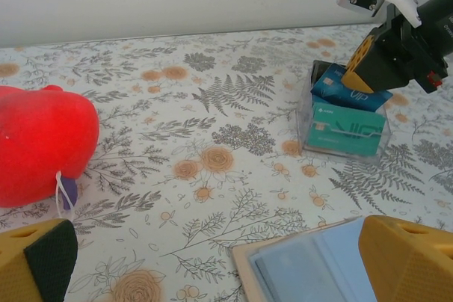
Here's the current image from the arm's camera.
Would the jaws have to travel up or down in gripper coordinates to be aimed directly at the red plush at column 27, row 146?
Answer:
down
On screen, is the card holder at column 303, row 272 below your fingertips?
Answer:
yes
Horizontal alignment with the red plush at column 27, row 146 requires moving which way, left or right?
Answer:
left
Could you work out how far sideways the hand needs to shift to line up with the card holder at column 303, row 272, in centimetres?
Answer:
right: 8.4 cm
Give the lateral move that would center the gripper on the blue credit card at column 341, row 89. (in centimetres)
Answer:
right: 16.4 cm
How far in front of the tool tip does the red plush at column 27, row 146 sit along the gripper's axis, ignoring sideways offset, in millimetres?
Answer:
approximately 139 mm
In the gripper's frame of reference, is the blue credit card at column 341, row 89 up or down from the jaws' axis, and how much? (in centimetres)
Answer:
down: 5.2 cm
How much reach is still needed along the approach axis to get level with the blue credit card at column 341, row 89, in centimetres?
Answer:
approximately 29.4 cm
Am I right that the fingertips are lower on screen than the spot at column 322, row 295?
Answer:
no
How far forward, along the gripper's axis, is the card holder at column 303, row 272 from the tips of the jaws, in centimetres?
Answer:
approximately 11.8 cm
